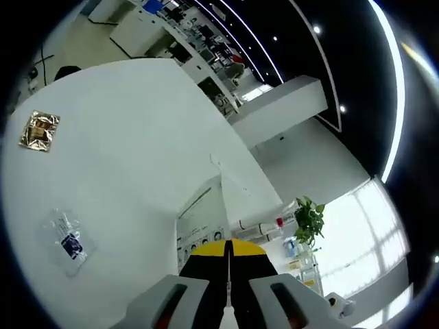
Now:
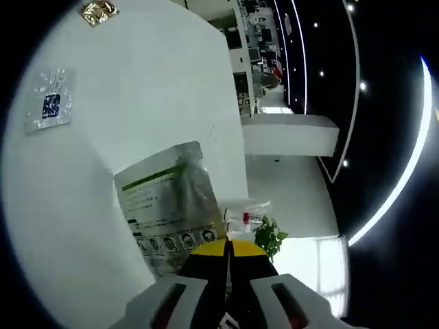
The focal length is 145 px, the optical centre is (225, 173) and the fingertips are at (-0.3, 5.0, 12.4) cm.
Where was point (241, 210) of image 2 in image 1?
[274, 218]
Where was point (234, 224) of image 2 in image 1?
[273, 233]
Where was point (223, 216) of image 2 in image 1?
[259, 231]
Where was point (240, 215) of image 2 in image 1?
[274, 224]
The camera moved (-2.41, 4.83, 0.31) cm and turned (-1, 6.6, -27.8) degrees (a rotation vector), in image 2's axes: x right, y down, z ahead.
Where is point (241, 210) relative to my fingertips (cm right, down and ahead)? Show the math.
In image 1: (274, 218)
Lens distortion: too large to triangulate
Depth ≈ 32.3 cm
Right of the camera ≈ 3.7 cm
Down from the camera ≈ 8.5 cm
From the fingertips = (right, down, depth) - fingertips = (3.7, 8.5, 32.3) - (-0.3, 5.0, 12.4) = (4.0, 3.5, 19.9) cm
Between the fingers? no
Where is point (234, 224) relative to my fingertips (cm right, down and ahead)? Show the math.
In image 1: (273, 233)
Lens distortion: too large to triangulate
Depth ≈ 34.4 cm
Right of the camera ≈ 2.3 cm
Down from the camera ≈ 12.6 cm
From the fingertips = (right, down, depth) - fingertips = (2.3, 12.6, 34.4) - (-0.3, 5.0, 12.4) = (2.6, 7.6, 22.0) cm
Between the fingers? no
